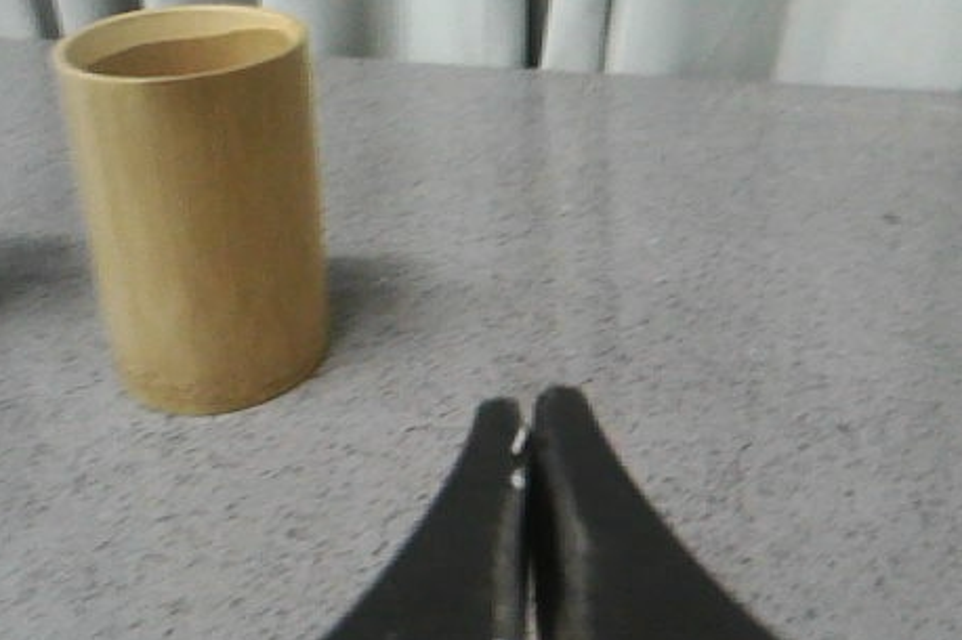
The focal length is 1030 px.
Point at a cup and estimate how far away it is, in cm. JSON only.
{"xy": [187, 99], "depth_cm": 31.8}
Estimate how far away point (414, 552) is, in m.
0.08
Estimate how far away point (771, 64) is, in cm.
72.2
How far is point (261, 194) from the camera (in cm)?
34.2
